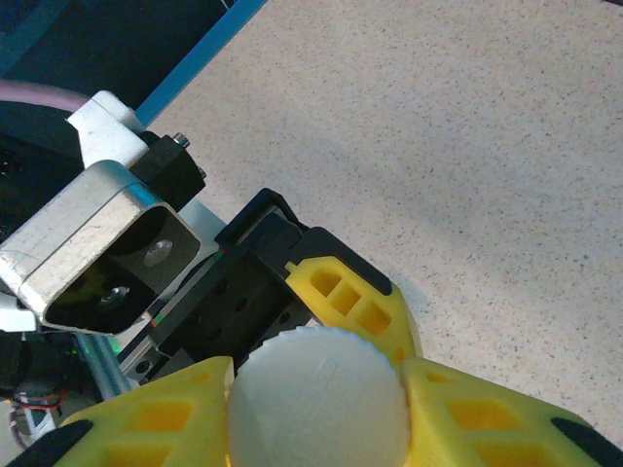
line length point <268, 252> to point <123, 423> (centimeters)	9
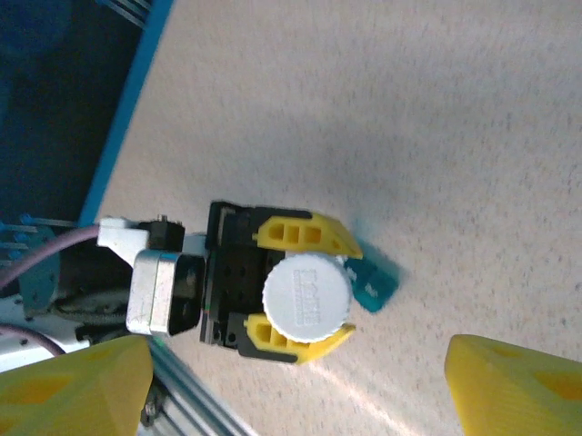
line length point <298, 71> to point <159, 278> (centimeters)	39
